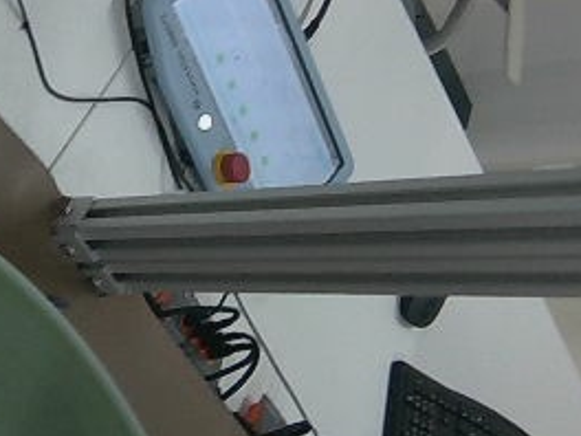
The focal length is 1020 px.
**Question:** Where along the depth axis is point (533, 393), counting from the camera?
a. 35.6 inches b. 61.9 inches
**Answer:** b

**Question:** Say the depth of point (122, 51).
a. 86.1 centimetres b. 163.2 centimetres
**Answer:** a

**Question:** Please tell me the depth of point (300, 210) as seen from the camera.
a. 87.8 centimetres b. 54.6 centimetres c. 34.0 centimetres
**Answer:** b

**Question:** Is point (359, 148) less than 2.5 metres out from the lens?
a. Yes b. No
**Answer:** a

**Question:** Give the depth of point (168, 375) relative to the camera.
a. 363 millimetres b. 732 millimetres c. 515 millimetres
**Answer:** b

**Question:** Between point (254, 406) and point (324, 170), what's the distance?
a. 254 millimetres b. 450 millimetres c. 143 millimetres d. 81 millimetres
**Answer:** a

